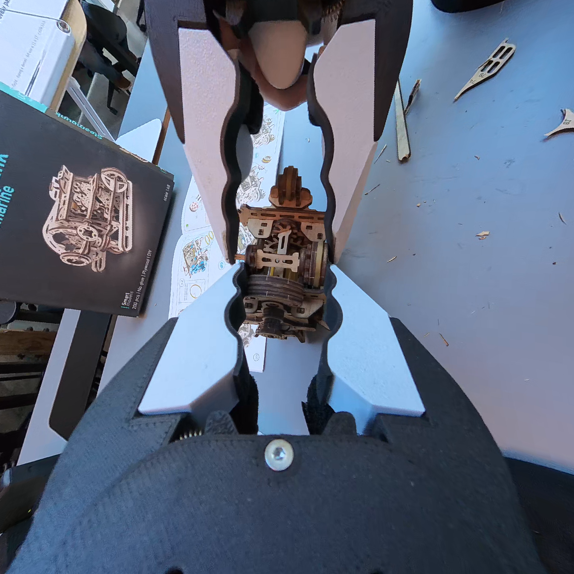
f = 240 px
pixel (426,32) ↔ pixel (168,153) distance (millimeters):
352
farthest of pixel (426,32) and pixel (168,153):
pixel (168,153)
distance from camera to pixel (447,314) (millimeters):
158
real distance pixel (150,141) to pixel (82,244) (millimeters):
249
pixel (82,244) vs pixel (395,168) farther:
pixel (82,244)
direct distance pixel (9,404)–pixel (447,314) (millimeters):
2105
